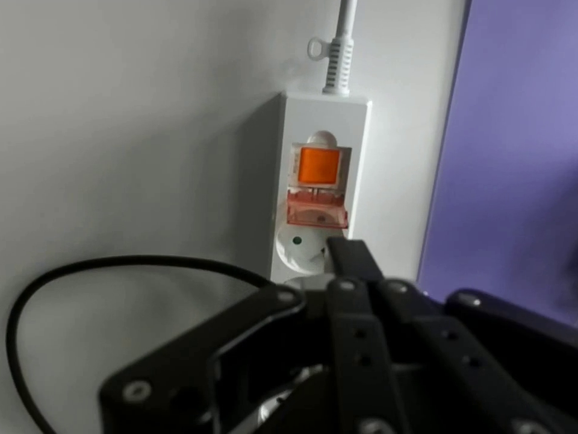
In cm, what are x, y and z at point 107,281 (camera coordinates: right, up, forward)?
(-13.4, -4.8, 31.9)

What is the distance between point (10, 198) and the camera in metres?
0.299

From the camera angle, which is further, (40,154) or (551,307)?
(551,307)

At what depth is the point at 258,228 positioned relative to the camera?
30.4 cm

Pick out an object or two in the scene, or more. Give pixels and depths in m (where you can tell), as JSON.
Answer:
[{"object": "clear red cover", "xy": [316, 213]}, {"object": "orange switch", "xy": [320, 166], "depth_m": 0.252}]

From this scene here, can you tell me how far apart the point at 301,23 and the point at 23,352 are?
32.0 cm

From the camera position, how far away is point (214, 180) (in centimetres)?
29.4

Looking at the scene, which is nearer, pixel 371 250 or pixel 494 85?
pixel 494 85

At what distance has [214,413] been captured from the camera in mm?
88

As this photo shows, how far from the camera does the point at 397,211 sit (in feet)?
0.978

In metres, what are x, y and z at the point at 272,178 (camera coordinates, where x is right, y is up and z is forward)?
(-0.011, 0.026, 0.292)

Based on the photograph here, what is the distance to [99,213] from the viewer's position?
11.90 inches

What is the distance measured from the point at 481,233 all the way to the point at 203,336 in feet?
0.822

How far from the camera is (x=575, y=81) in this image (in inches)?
10.65

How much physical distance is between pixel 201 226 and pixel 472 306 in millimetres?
216

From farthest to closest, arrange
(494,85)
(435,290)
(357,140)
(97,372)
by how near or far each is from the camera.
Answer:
(97,372) > (435,290) > (494,85) > (357,140)

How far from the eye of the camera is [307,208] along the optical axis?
0.838ft

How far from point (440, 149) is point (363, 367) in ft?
0.738
